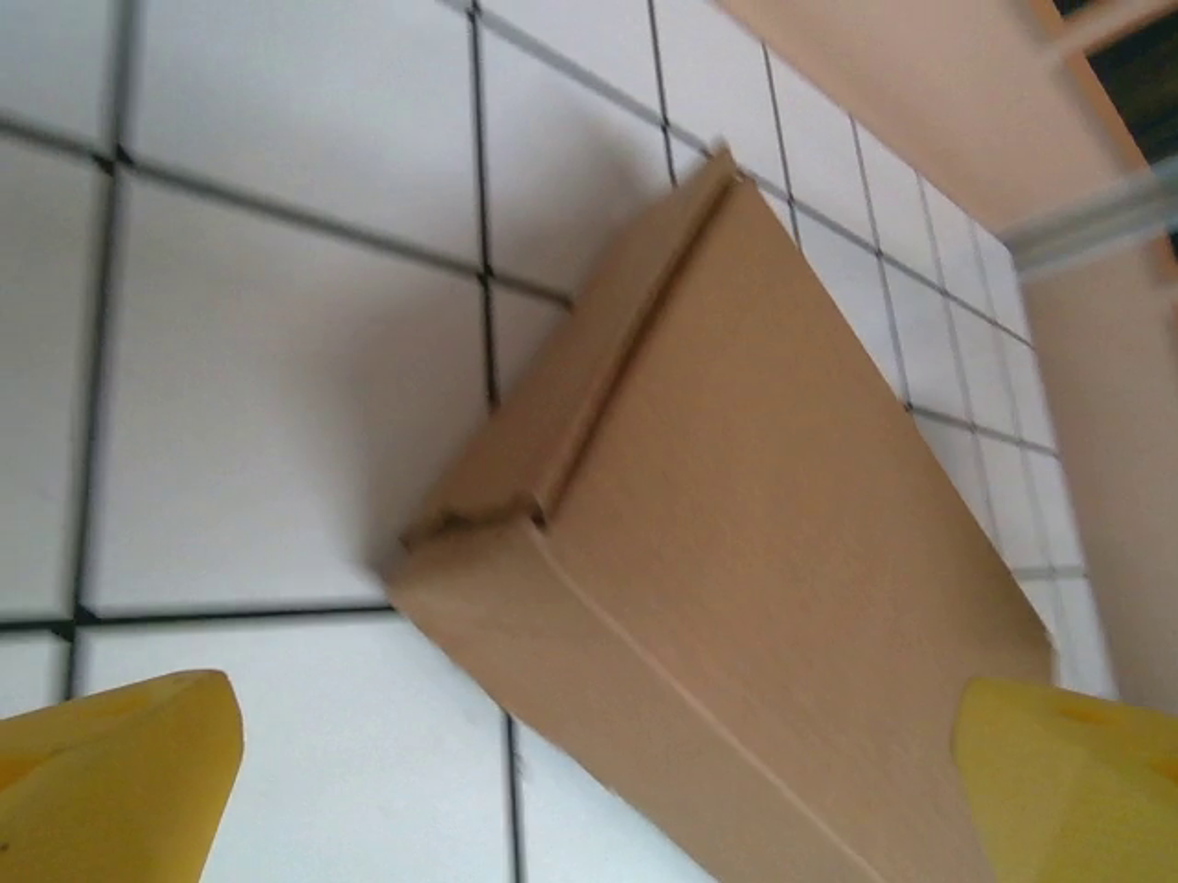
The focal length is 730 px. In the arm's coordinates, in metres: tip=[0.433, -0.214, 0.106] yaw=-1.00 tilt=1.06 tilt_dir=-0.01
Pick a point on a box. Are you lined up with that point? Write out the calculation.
Box: at (737, 536)
Spot straight below the gripper: (288, 710)
Offset right in the picture: about 0.087 m
Offset up in the picture: about 0.044 m
Picture right, in the arm's axes = (cos(yaw), sin(yaw)) = (cos(-1.00), sin(-1.00)) = (0.540, -0.841)
Picture up, in the arm's axes = (-sin(yaw), cos(yaw)) = (0.841, 0.540)
Move = offset right * picture right + offset up * picture up = 0.087 * (0.540, -0.841) + 0.044 * (0.841, 0.540) = (0.084, -0.049) m
New position = tip + move = (0.433, -0.214) + (0.084, -0.049) = (0.517, -0.263) m
Length of the move = sqrt(0.084^2 + (-0.049)^2) = 0.097 m
Lined up (within 0.02 m)? 0.097 >= 0.02, so no
